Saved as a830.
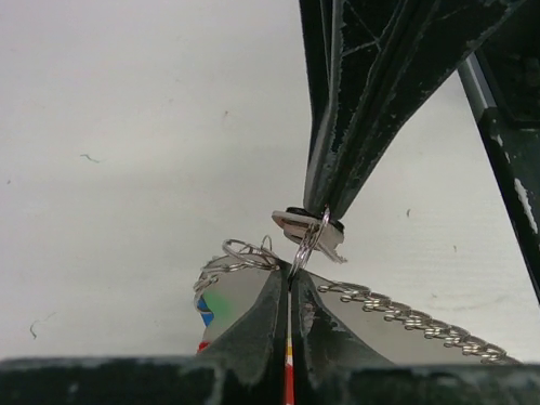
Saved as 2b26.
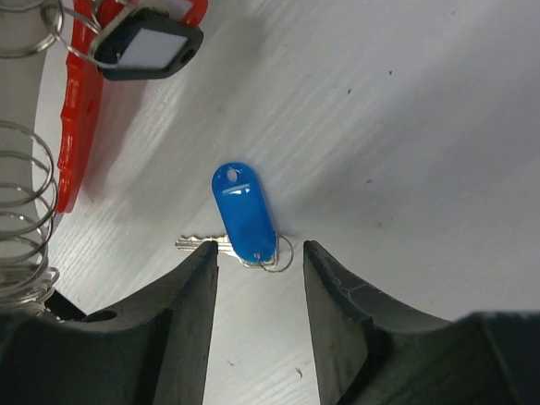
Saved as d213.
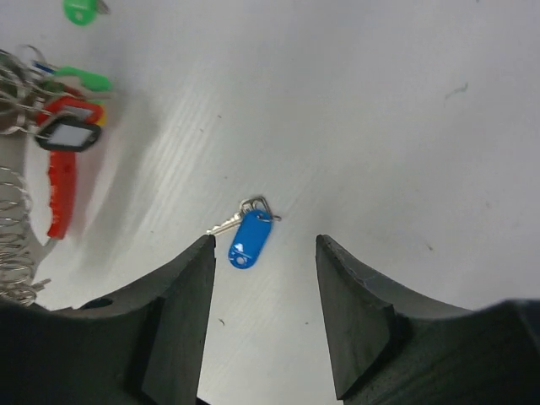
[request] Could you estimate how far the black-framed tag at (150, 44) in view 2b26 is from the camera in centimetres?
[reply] about 10.8 cm
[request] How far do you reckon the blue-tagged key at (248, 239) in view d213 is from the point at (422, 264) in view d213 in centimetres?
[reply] about 13.0 cm
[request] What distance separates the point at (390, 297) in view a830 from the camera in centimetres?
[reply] about 25.1 cm
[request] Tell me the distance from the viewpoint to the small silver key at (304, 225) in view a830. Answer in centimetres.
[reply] about 13.2 cm
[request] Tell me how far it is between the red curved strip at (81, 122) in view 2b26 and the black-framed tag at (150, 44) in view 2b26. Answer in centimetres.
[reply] about 5.4 cm
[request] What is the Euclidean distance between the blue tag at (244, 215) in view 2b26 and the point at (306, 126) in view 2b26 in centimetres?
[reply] about 4.7 cm
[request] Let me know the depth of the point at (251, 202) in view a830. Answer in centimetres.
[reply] about 29.8 cm
